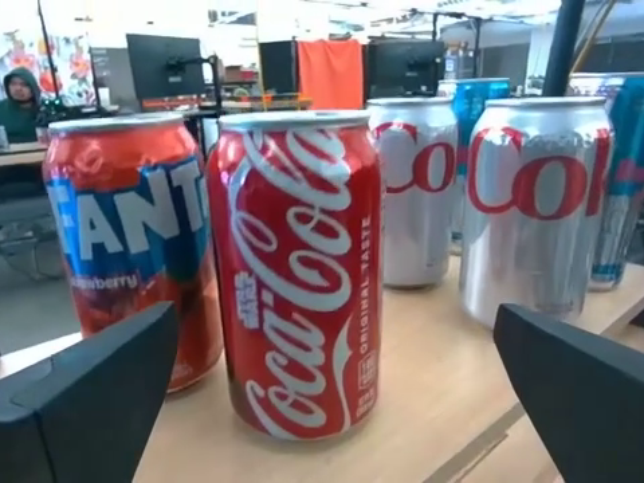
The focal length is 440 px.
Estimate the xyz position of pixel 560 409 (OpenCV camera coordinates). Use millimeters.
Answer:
(47, 33, 87)

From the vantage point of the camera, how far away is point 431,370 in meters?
0.214

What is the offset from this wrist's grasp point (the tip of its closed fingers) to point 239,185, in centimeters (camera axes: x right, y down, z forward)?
(-3.0, -3.8, 2.7)

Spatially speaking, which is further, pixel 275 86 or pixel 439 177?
pixel 275 86

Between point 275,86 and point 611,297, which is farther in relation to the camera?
point 275,86

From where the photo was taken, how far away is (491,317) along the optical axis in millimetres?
238

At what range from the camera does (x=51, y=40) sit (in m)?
3.635

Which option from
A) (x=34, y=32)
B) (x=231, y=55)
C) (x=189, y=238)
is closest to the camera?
(x=189, y=238)

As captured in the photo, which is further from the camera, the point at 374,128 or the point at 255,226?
the point at 374,128

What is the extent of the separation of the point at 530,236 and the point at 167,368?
0.183 metres

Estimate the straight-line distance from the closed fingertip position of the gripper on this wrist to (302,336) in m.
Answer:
0.042

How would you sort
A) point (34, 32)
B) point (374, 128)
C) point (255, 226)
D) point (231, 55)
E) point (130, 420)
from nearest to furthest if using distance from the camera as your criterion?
point (130, 420) < point (255, 226) < point (374, 128) < point (34, 32) < point (231, 55)

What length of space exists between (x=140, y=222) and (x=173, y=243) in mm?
16

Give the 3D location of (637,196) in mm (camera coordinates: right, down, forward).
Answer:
(194, -28, 275)

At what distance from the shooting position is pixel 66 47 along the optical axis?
372.1cm

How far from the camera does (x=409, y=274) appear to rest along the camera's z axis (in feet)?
0.954

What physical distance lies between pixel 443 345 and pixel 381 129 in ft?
0.428

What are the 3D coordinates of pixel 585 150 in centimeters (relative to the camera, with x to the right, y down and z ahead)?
(11.8, -4.1, 20.1)

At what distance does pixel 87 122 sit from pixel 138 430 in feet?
0.404

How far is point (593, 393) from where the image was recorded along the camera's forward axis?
79mm

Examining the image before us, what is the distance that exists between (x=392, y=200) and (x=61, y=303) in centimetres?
282.0

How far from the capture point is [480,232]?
232 mm

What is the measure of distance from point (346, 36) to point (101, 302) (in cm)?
590.8

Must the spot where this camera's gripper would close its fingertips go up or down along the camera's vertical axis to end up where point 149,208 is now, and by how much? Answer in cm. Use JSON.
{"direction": "up", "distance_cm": 3.3}

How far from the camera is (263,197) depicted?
5.28 inches

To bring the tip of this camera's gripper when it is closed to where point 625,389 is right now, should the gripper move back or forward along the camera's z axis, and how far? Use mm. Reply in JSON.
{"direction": "back", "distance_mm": 38}

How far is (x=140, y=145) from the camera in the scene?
0.161 meters
